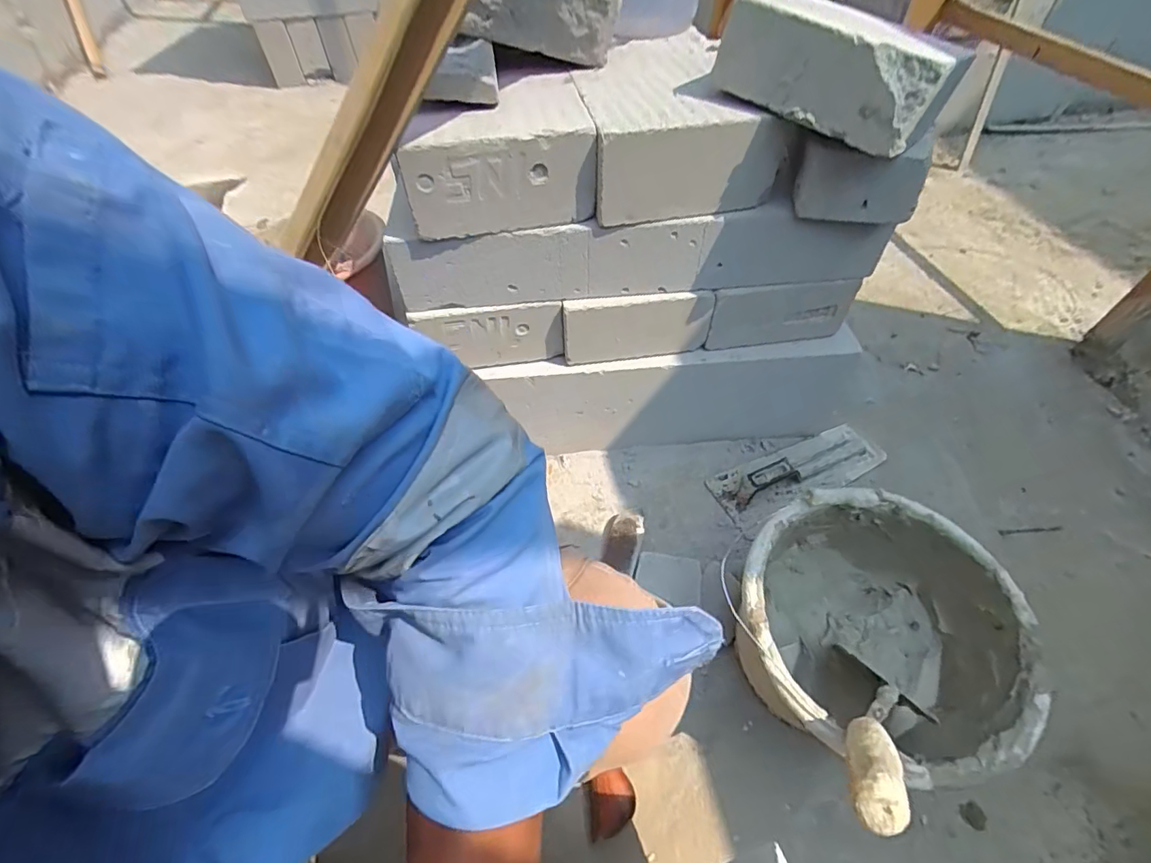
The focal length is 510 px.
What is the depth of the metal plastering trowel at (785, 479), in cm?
82.5
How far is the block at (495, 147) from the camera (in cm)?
57.6
